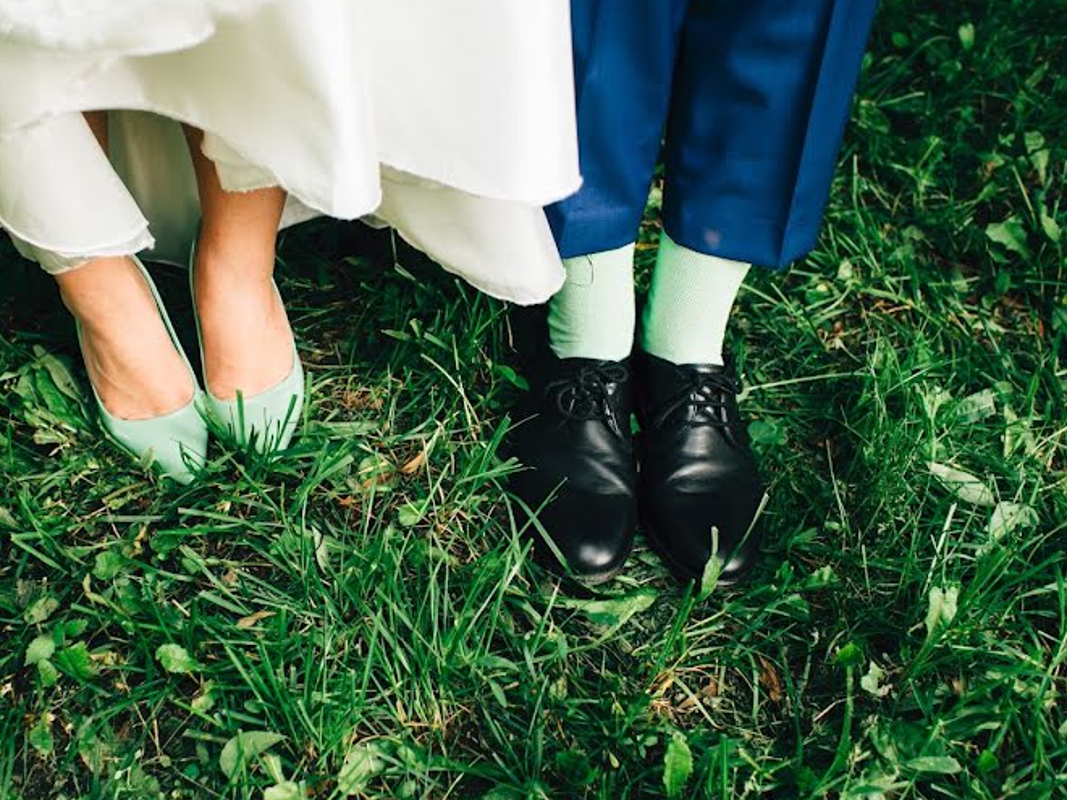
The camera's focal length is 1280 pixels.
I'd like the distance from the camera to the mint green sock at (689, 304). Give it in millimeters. 1095 millimeters
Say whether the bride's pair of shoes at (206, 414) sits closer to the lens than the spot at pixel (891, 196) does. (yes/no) yes
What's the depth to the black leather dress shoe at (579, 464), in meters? 1.064 meters
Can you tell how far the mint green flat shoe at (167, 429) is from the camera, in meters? 1.057 meters
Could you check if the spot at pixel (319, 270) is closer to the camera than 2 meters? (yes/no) yes
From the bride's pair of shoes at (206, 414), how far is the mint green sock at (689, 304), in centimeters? 42.1 centimeters
